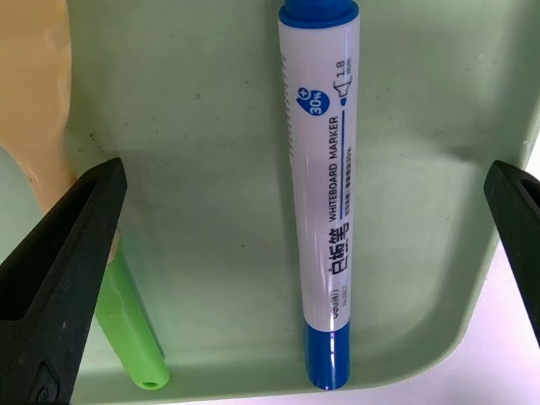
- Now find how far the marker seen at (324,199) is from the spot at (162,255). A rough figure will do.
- 59 mm.
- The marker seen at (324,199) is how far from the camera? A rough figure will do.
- 116 mm.
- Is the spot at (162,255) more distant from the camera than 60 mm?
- Yes.
